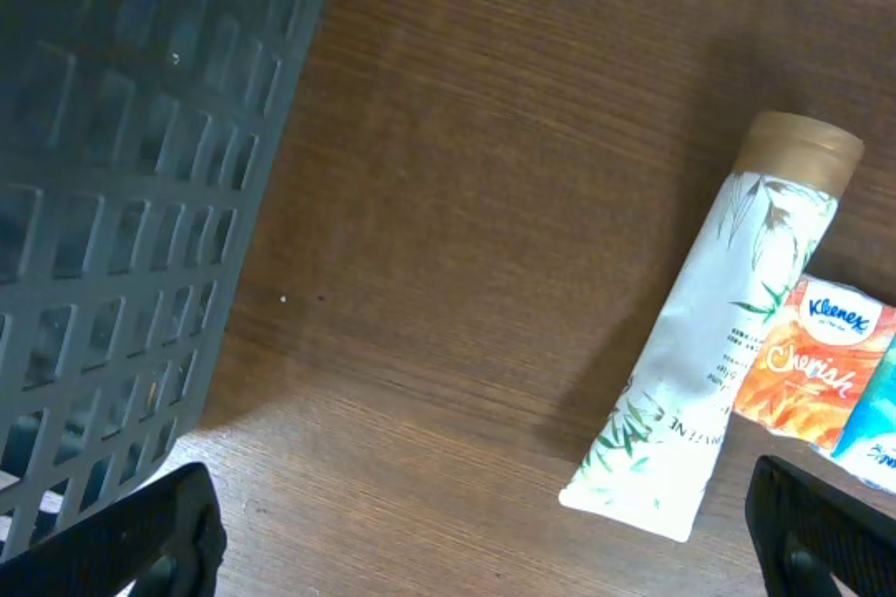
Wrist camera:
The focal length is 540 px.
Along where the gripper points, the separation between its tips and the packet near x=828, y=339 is 5.9 inches.
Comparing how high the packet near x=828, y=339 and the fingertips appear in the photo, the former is higher.
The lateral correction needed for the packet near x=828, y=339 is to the right.
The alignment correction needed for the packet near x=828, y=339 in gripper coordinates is 6.4 inches to the right and 2.2 inches down.
